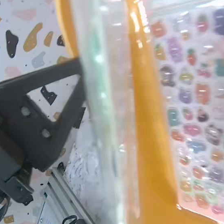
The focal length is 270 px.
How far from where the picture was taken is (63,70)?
21.5 centimetres

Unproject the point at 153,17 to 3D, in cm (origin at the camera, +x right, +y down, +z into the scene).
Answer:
(3.2, -6.3, 21.4)

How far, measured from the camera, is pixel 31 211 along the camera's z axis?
752mm

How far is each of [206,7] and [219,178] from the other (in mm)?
122

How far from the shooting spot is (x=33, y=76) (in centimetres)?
20.8

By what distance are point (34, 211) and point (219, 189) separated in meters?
0.649

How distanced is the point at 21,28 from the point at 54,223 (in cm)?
42.9

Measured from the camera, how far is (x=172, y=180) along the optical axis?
26.1 centimetres

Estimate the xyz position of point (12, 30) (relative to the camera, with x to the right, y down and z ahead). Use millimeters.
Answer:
(-212, -157, 643)

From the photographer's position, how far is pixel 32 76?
0.207 metres

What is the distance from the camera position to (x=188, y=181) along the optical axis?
9.69 inches

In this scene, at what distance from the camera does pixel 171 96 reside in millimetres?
229

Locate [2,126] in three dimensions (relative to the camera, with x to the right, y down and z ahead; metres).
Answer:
(-0.076, 0.011, 0.198)

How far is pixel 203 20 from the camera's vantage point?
18.5 centimetres

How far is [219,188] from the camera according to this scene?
0.221 m

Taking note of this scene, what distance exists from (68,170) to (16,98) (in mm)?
496
